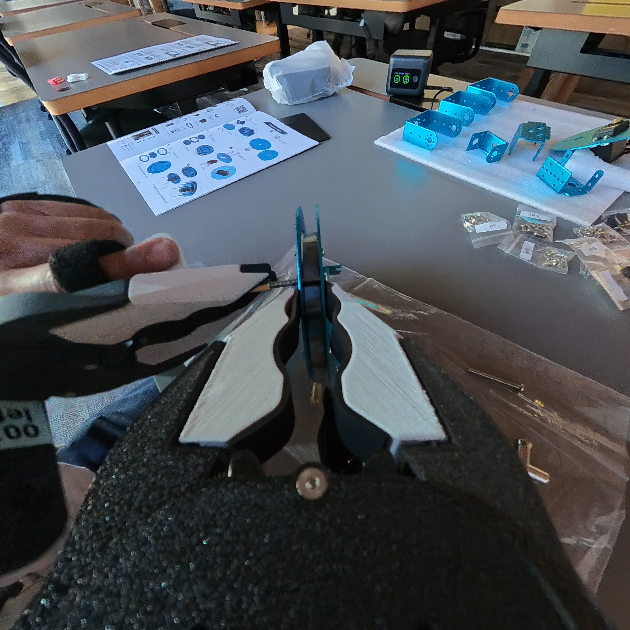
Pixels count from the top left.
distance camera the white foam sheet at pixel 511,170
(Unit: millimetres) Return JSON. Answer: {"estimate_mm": 357}
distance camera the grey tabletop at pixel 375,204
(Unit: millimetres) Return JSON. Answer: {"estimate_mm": 346}
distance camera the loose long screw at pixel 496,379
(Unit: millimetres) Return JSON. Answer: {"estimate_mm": 204}
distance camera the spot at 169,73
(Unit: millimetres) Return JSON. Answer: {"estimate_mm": 793}
